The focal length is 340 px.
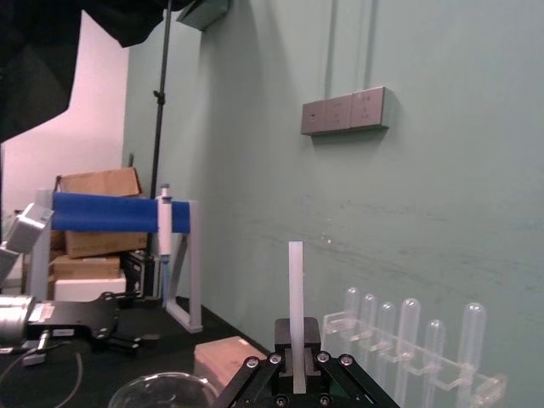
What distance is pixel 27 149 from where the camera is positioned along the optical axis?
2.196 meters

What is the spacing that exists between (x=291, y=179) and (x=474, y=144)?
514 millimetres

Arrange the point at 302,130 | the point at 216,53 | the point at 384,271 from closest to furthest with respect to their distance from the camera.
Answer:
the point at 384,271 → the point at 302,130 → the point at 216,53

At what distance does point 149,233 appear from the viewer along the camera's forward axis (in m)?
1.406

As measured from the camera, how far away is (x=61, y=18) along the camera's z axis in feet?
3.984

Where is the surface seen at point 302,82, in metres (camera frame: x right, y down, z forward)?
(0.080, -0.380, 1.003)

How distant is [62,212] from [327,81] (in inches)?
28.30

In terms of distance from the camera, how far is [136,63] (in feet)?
7.734

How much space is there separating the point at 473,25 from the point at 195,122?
3.896 ft

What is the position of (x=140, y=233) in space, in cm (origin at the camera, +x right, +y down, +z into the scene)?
(-76.4, 13.6, 189.5)

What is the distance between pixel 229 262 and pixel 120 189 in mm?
866

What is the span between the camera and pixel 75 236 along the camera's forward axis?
1721 mm

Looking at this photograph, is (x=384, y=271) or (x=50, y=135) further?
(x=50, y=135)

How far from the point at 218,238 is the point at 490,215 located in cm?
98.3

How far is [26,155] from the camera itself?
2196mm

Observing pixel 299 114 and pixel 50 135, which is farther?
pixel 50 135

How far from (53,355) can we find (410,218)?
2.355ft

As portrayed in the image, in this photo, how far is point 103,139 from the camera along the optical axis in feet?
8.050

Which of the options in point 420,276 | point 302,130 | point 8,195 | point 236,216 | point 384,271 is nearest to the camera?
point 420,276

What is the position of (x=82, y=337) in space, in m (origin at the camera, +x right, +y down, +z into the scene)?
(-0.242, 0.161, 0.415)

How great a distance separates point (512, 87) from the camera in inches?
22.96

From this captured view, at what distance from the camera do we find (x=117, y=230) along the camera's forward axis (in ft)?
2.094
